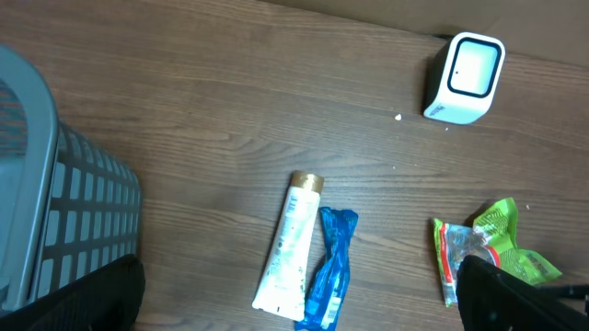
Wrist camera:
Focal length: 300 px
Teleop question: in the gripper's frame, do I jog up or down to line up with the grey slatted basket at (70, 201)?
down
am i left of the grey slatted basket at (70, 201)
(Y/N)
N
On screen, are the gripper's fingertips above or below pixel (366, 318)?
above
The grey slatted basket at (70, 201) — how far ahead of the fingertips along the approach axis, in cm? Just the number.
13.6
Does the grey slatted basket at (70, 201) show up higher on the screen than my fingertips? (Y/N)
Y
